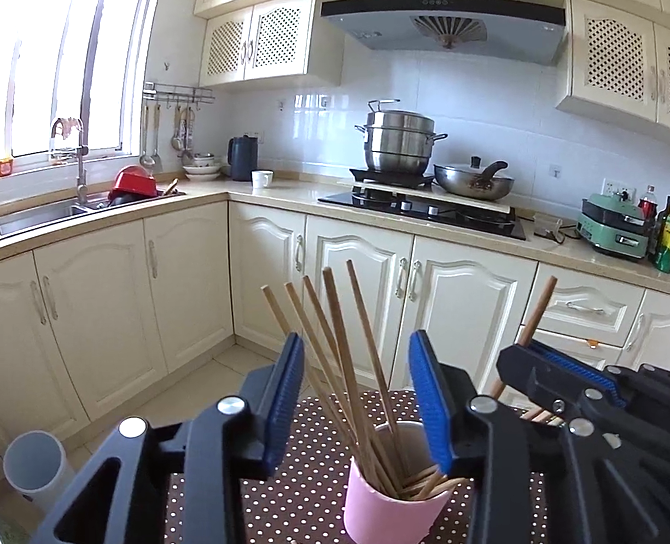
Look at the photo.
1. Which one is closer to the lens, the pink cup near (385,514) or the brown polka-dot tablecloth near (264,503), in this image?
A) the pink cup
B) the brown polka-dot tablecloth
A
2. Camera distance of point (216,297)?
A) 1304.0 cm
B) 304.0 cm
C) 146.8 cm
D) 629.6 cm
C
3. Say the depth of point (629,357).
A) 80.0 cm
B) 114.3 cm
A
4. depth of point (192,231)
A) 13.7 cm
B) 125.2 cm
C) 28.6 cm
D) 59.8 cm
B
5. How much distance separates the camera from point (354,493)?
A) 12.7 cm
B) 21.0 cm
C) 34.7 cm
B
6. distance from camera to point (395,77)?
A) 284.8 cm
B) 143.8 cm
B
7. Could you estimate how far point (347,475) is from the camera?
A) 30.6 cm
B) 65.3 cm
A
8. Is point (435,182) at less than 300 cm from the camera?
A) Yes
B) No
A
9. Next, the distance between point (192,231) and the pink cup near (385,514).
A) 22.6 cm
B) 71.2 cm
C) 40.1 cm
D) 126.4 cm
D
